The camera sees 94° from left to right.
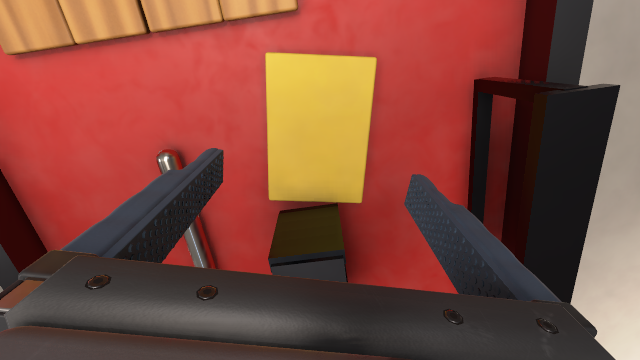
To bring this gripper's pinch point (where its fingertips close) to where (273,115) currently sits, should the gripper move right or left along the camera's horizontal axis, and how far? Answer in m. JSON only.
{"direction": "left", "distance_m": 0.047}

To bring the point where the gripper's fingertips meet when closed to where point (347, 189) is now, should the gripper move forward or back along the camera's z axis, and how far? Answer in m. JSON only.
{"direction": "forward", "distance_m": 0.136}

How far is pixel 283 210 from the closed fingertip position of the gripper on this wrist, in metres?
0.161

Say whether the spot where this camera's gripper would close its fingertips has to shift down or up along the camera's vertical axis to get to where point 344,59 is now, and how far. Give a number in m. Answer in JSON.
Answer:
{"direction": "up", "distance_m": 0.116}

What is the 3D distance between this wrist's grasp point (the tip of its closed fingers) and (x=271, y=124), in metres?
0.131

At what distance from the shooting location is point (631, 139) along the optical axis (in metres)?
1.142

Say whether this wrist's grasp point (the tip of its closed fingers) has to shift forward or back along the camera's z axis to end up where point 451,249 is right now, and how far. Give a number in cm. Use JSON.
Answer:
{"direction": "back", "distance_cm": 6.4}

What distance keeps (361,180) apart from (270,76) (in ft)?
0.485

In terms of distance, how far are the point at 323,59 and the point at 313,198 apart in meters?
0.150

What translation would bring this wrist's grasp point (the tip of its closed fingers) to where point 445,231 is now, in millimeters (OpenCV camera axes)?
(65, 28, -57)

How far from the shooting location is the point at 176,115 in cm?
31.6

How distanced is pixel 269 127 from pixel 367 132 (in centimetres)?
10.4

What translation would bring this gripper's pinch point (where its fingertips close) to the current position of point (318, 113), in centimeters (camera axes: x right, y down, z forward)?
(0.0, -6.8, 10.3)

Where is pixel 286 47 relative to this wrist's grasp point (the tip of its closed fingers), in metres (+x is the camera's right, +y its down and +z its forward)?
(-0.031, -0.128, 0.085)

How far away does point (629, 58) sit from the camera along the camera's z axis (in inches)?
40.66

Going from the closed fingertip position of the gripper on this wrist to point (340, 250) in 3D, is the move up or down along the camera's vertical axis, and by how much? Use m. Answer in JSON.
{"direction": "down", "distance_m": 0.065}

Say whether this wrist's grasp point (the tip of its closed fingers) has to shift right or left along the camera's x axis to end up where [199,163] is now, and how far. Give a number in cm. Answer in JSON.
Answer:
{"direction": "left", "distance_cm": 6.6}

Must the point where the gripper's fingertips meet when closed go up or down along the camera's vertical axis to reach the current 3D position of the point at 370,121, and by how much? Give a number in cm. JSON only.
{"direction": "up", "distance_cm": 6.0}

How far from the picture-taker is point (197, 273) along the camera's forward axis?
0.074 meters

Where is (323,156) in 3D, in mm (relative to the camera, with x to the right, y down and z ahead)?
(4, -26, 329)
